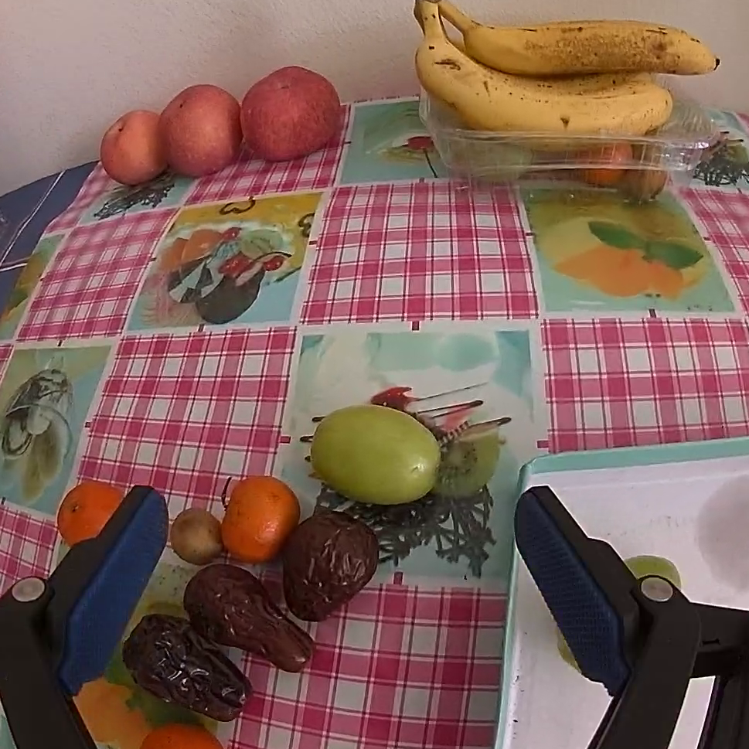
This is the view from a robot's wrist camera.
Operator: How much is the width of the large green fruit at <372, 453> in cm? Number only.
Robot: 4.9
Operator: the tangerine at <260, 519>, width
Use cm. Number only.
Robot: 2.7
Operator: What's the z-distance of the tangerine at <260, 519> from the camera in cm? Number only.
Robot: 17.1
Operator: Need depth of the large green fruit at <372, 453> from the camera. Use cm. Number only.
Robot: 17.3
